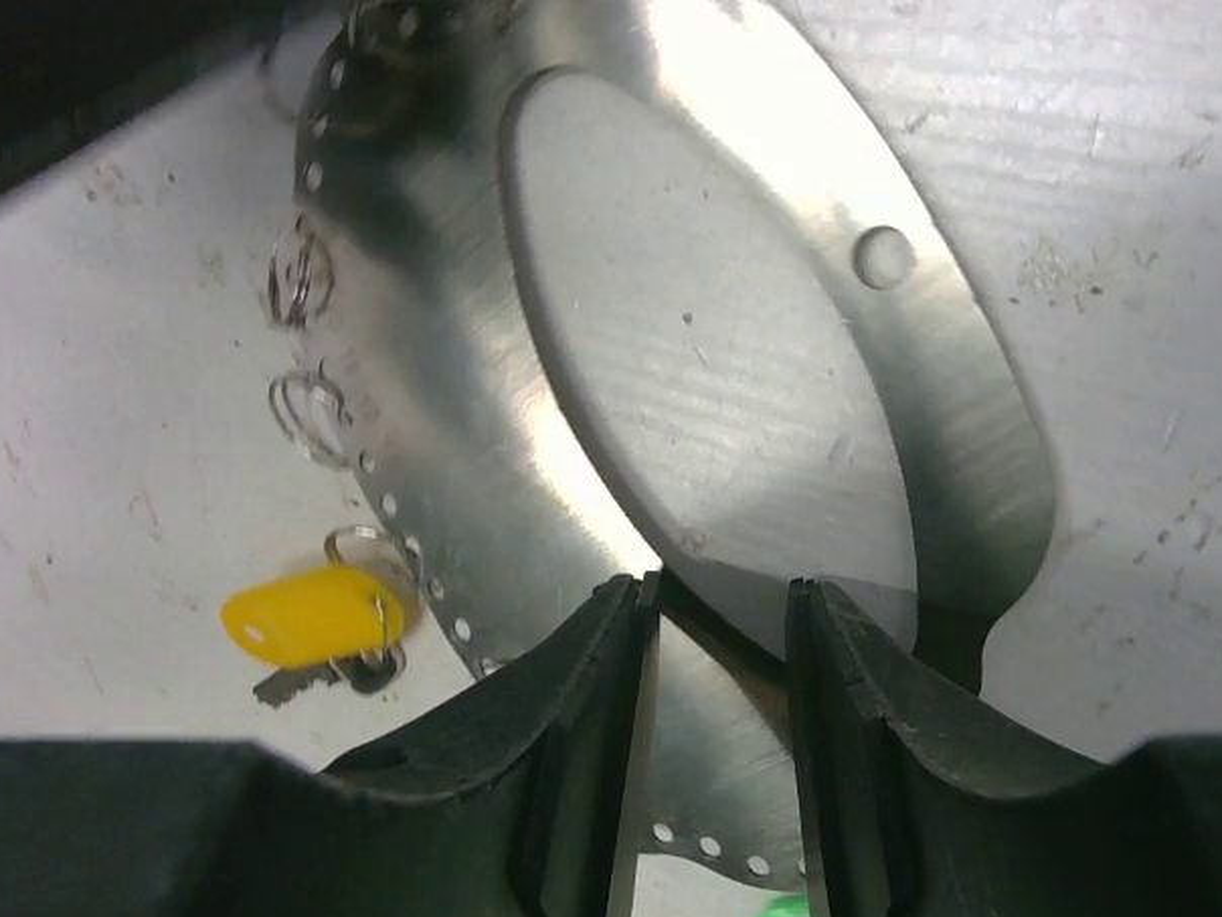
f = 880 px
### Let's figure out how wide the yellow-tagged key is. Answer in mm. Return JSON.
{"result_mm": 19}

